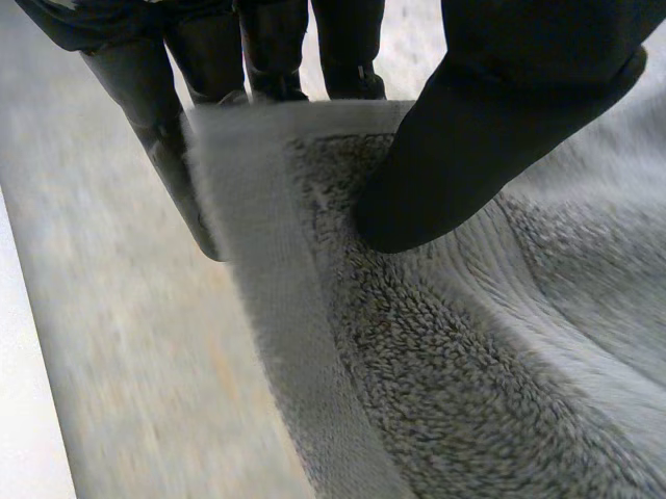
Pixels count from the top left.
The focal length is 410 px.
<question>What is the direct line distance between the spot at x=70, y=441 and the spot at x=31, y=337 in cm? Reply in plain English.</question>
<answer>I'd say 16.6cm.</answer>
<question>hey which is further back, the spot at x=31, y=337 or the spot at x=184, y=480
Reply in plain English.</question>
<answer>Looks like the spot at x=31, y=337.</answer>
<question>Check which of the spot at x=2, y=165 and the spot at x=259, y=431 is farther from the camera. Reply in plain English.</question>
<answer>Farther: the spot at x=2, y=165</answer>
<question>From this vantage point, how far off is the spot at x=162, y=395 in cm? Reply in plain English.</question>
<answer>That's 56.3cm.</answer>
